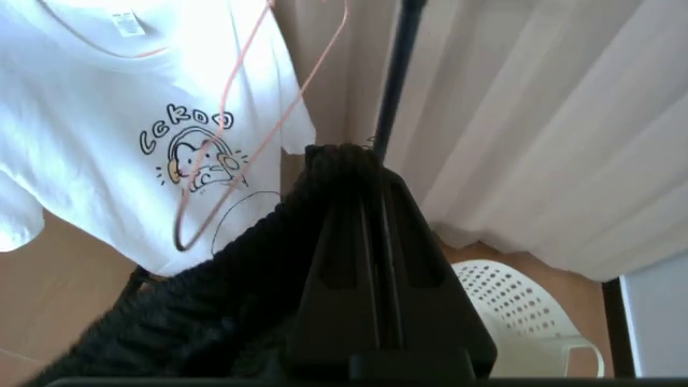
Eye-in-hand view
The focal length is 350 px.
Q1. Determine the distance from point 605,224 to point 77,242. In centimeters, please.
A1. 182.2 centimeters

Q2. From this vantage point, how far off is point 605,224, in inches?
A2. 41.7 inches

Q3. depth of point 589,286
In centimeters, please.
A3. 137.7 centimeters

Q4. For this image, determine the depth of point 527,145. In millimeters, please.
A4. 869 millimeters

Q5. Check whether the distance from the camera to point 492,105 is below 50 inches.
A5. yes

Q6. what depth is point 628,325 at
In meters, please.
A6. 1.209 meters

